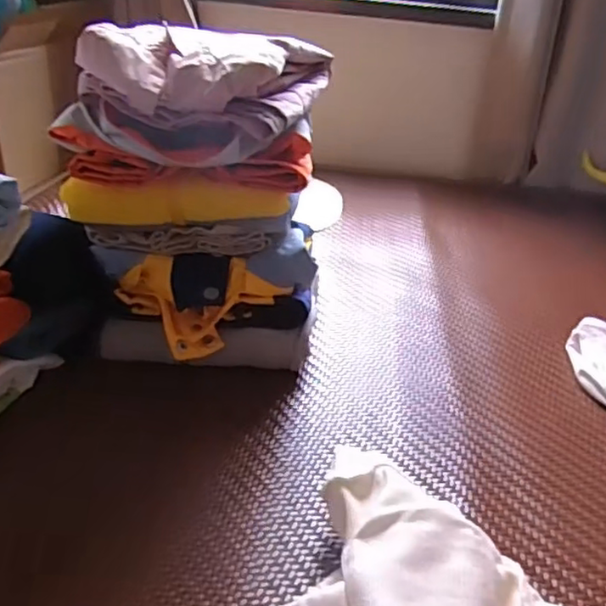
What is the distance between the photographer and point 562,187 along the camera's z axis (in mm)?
1341

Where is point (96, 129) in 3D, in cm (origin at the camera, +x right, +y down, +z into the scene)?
(-19.3, -16.2, 59.0)

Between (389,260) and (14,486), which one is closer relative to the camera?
(14,486)

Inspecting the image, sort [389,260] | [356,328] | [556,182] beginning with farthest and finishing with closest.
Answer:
[556,182], [389,260], [356,328]

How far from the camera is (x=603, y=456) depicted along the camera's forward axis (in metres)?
0.618

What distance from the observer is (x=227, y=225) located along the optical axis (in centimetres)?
64.3

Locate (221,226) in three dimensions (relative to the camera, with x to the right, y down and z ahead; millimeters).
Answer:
(-82, -78, 643)

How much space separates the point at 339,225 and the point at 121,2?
2.081ft

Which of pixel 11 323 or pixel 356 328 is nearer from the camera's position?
pixel 11 323

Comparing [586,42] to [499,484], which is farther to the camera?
[586,42]

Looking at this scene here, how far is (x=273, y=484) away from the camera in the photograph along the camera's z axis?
55.4 cm

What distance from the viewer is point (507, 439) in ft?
2.081

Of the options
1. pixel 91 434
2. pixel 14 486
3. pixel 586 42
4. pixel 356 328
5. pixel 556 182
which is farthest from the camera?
pixel 556 182

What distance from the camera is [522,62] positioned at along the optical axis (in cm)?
122.9

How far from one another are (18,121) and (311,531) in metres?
0.875

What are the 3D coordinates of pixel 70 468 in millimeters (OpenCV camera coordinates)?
(-221, 158, 608)

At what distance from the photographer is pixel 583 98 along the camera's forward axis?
126.1 centimetres

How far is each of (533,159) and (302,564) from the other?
1097 mm

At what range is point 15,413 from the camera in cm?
59.7

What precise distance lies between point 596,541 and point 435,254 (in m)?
0.556

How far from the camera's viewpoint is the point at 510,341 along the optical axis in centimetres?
80.8

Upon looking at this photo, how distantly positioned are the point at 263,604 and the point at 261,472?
131 mm

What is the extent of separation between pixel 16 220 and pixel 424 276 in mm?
574
